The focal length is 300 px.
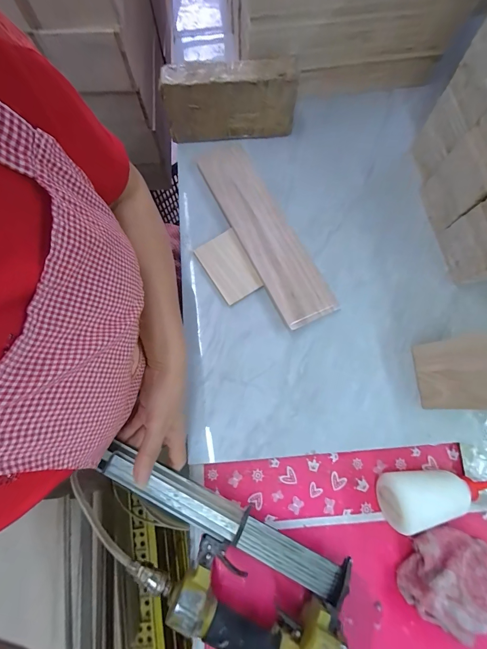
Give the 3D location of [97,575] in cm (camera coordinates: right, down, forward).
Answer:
(-26.3, 45.0, 53.9)

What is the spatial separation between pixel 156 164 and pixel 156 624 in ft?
3.396

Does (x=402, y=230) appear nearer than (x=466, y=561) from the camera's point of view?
No

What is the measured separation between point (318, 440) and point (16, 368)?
1.169ft

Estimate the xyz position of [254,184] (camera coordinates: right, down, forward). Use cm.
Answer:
(1.9, -23.7, 50.4)

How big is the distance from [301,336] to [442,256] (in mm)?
264

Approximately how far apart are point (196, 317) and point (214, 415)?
147mm

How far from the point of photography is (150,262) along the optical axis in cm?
33.5

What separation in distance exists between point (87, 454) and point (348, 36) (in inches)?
26.46

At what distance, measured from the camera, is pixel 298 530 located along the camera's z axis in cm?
39.4

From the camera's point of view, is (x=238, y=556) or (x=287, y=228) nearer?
(x=238, y=556)

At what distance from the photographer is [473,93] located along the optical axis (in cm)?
38.3

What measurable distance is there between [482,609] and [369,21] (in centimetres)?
79.4

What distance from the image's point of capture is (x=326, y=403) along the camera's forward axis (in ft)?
1.401

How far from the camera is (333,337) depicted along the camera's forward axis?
444mm

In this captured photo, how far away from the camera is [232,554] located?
39.3cm

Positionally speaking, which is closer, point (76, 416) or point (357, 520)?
point (76, 416)

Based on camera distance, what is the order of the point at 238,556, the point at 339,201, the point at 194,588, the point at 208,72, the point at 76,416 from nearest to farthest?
the point at 76,416
the point at 194,588
the point at 238,556
the point at 208,72
the point at 339,201

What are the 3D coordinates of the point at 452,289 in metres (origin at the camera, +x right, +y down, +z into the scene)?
(0.325, -0.055, 0.470)

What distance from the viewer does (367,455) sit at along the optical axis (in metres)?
0.422

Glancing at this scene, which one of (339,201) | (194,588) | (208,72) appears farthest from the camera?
(339,201)

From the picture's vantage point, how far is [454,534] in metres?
0.392

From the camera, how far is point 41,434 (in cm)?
20.9
